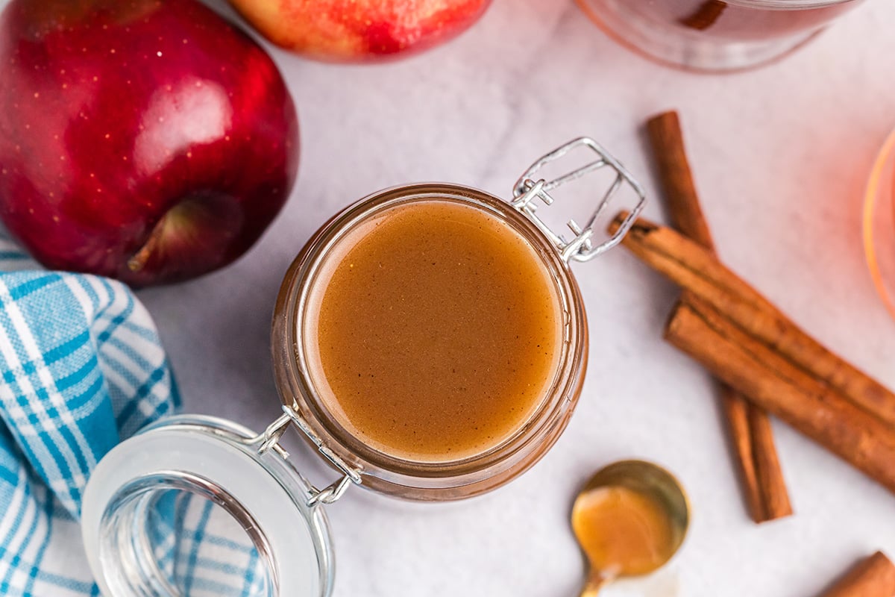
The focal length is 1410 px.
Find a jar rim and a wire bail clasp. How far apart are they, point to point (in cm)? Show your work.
Jar rim: at (373, 457), depth ~ 31.0 cm
Wire bail clasp: at (585, 232), depth ~ 32.1 cm
Difference in the image plane ~ 6.9 cm
Depth difference = 32.1 - 31.0 = 1.1 cm
Total distance = sqrt(difference in the image plane**2 + depth difference**2) = sqrt(6.9**2 + 1.1**2) = 7.0 cm
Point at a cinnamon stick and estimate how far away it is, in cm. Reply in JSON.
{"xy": [732, 402], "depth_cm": 38.6}
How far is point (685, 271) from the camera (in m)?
0.38
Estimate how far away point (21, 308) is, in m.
0.34
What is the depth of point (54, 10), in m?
0.33
